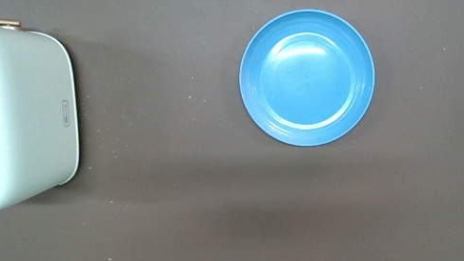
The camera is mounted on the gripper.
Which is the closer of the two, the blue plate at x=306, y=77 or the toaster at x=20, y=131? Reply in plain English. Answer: Depth-wise, of the blue plate at x=306, y=77 and the toaster at x=20, y=131, the nearer is the toaster.
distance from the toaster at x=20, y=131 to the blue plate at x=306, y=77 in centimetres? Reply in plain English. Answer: The distance separating the toaster at x=20, y=131 and the blue plate at x=306, y=77 is roughly 38.2 centimeters.
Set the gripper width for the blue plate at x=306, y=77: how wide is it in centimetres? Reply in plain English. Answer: The width across the blue plate at x=306, y=77 works out to 20.0 centimeters.
